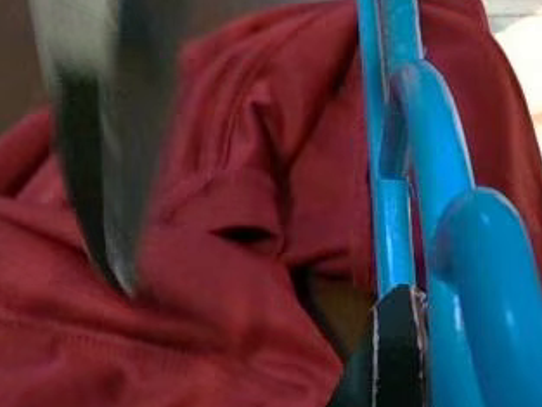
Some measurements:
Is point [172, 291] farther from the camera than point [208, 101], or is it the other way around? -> point [208, 101]
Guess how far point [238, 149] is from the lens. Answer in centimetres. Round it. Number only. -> 31
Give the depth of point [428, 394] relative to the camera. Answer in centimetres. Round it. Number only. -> 7
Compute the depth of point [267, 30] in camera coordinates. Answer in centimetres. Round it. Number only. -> 35
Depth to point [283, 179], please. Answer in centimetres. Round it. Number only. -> 31
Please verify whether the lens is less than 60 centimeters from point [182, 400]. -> yep
